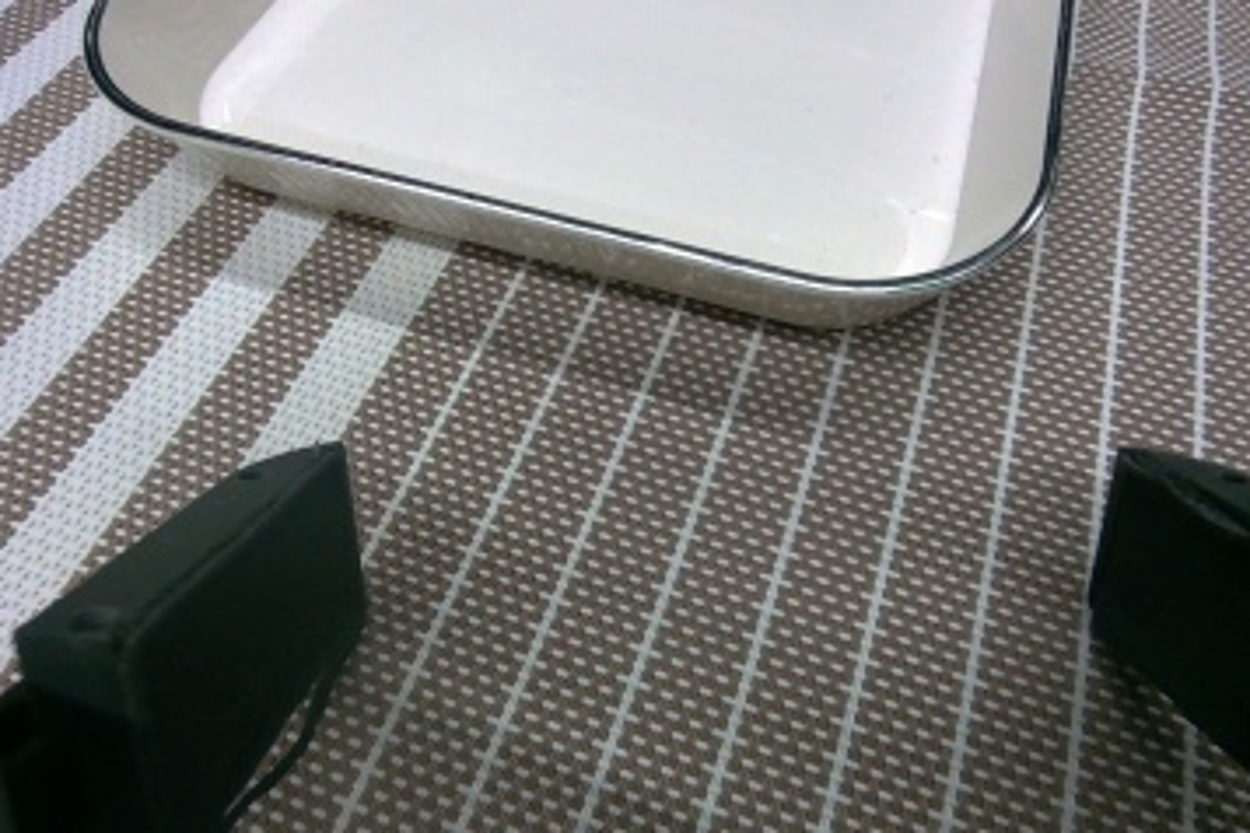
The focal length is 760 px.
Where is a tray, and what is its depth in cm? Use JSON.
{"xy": [779, 159], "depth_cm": 12.9}
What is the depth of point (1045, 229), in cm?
12.4
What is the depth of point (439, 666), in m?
0.092
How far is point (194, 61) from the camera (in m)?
0.134
